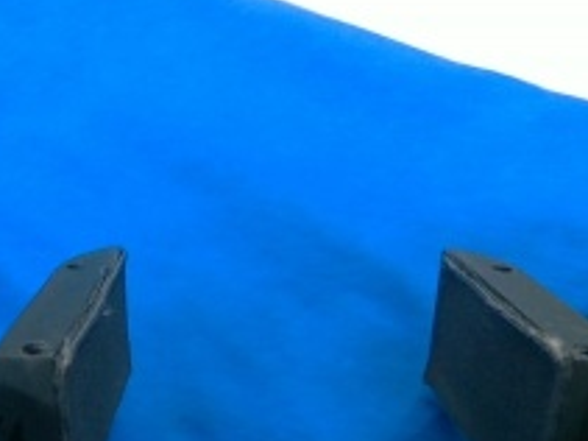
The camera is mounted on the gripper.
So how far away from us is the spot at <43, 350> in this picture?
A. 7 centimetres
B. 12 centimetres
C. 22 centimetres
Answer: A
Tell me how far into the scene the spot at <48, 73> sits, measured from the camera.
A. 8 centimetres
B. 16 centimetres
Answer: B
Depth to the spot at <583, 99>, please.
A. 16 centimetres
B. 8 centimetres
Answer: A
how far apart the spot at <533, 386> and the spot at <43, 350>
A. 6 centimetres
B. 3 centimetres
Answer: A
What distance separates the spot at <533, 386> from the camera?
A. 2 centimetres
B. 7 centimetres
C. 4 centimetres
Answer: B
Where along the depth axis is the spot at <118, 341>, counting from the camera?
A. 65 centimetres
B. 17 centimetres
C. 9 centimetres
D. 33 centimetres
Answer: C
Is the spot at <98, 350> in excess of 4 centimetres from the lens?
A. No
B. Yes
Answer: B
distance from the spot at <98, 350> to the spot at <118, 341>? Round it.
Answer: 1 centimetre.
